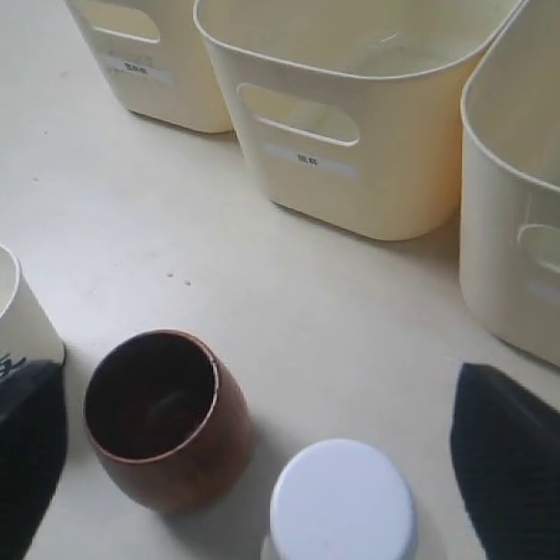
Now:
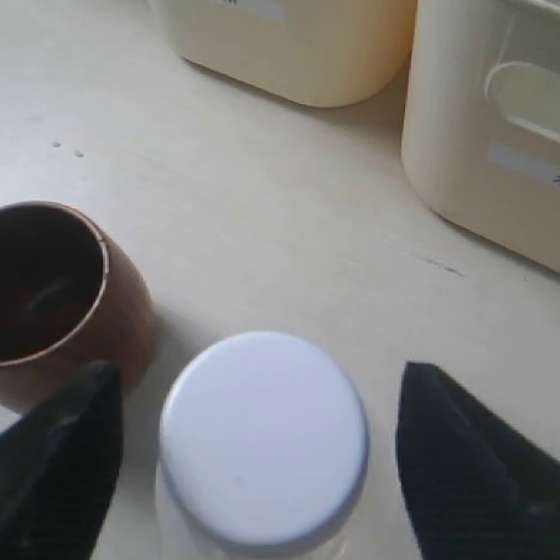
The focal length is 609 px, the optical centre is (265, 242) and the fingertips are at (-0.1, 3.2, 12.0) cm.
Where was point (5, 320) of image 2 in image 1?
[133, 426]
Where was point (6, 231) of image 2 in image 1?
[139, 354]
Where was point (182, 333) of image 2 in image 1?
[271, 439]
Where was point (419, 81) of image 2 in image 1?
[465, 230]
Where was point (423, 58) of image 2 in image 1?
[468, 219]
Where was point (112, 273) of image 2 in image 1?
[220, 388]
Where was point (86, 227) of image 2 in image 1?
[200, 350]
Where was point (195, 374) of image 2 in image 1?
[290, 474]
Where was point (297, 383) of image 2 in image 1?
[365, 475]
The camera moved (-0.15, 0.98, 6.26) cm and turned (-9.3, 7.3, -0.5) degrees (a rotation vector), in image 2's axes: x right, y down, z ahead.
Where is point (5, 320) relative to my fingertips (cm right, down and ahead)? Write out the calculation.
Same point in image 1: (133, 426)
Lens distortion: small
Corrected for the turn = (133, 426) rotated by (9.3, -7.3, 0.5) degrees = (54, 325)
Parallax in x = 54 − 5 = 49 px
Pixels from centre = 54 − 265 = -211 px
Depth = (focal length × move right − pixels from centre × move ahead) ÷ parallax = (609 × (-0.15) − (-211) × 6.26) ÷ 49 = (-91.35 − (-1320.86)) ÷ 49 = 1229.51 ÷ 49 = 25.1 cm
Right of the camera = (x − centre x) × depth ÷ focal length = (5 − 265) × 25.1 ÷ 609 = -10.7 cm
Down from the camera = (y − centre y) × depth ÷ focal length = (320 − 242) × 25.1 ÷ 609 = 3.2 cm
From the fingertips = (right, down, depth) − fingertips = (-10.7, 3.2, 25.1) − (-0.1, 3.2, 12.0) = (-10.6, 0.0, 13.1) cm
If I closed now, would that point be between the fingertips? no
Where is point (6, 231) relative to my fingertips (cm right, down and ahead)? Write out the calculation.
Same point in image 1: (139, 354)
Lens distortion: small
Corrected for the turn = (139, 354) rotated by (9.3, -7.3, 0.5) degrees = (58, 254)
Parallax in x = 58 − 6 = 52 px
Pixels from centre = 58 − 265 = -207 px
Depth = (focal length × move right − pixels from centre × move ahead) ÷ parallax = (609 × (-0.15) − (-207) × 6.26) ÷ 52 = (-91.35 − (-1295.82)) ÷ 52 = 1204.47 ÷ 52 = 23.2 cm
Right of the camera = (x − centre x) × depth ÷ focal length = (6 − 265) × 23.2 ÷ 609 = -9.9 cm
Down from the camera = (y − centre y) × depth ÷ focal length = (231 − 242) × 23.2 ÷ 609 = -0.4 cm
From the fingertips = (right, down, depth) − fingertips = (-9.9, -0.4, 23.2) − (-0.1, 3.2, 12.0) = (-9.8, -3.6, 11.2) cm
If I closed now, would that point be between the fingertips? no
